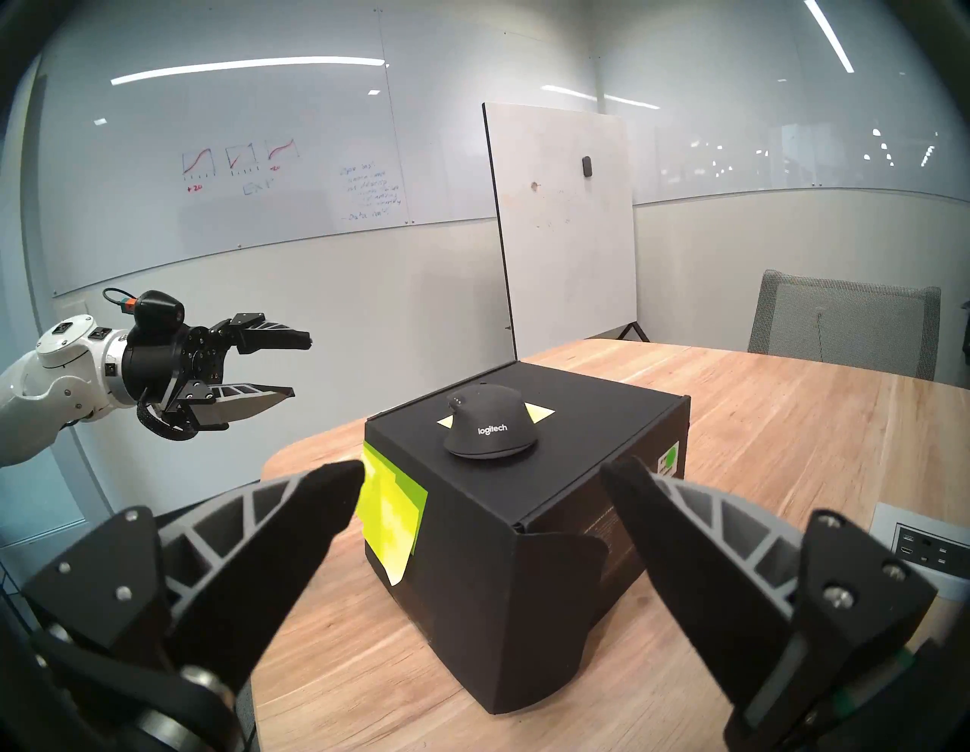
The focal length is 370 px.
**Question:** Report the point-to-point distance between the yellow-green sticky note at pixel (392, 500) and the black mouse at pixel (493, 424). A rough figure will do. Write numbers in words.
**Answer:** One hundred twenty-four millimetres

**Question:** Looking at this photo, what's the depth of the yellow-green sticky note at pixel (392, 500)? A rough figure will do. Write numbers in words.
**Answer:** Three hundred eight millimetres

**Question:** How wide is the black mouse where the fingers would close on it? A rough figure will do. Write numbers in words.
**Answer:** Sixty-two millimetres

